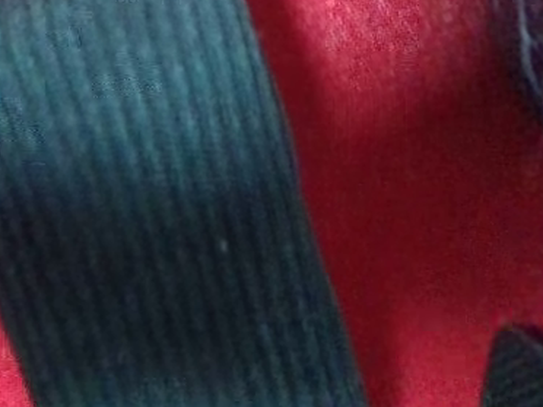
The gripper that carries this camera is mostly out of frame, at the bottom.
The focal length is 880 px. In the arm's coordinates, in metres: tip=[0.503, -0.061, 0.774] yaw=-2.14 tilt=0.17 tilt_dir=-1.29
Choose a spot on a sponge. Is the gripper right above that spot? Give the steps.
Sponge: pixel (139, 228)
Spot straight below the gripper: (154, 330)
Offset right in the image ≈ -0.002 m
Offset up in the image ≈ 0.018 m
Image right, in the arm's axes = (cos(yaw), sin(yaw)) = (cos(-2.14), sin(-2.14)) = (-0.539, -0.842)
Image up, in the arm's axes = (-sin(yaw), cos(yaw)) = (0.842, -0.539)
Move = offset right × image right + offset up × image up = -0.002 × (-0.539, -0.842) + 0.018 × (0.842, -0.539) = (0.016, -0.008) m
Goal = tip + move = (0.503, -0.061) + (0.016, -0.008) = (0.519, -0.069) m
Distance to move = √(0.016² + (-0.008)²) = 0.018 m
Lined up (within 0.02 m)? 0.018 < 0.02, so yes
